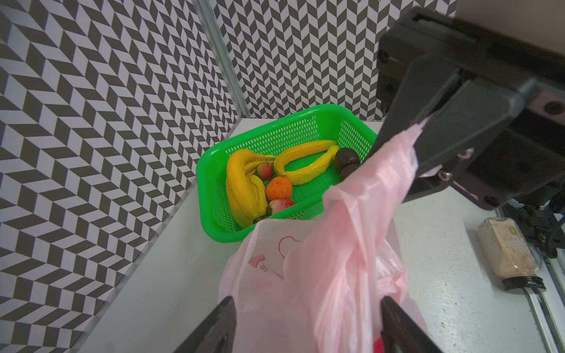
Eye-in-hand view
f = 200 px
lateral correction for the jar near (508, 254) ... Right
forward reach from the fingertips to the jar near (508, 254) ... 0.170 m
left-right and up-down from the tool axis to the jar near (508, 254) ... 0.317 m right, 0.126 m down
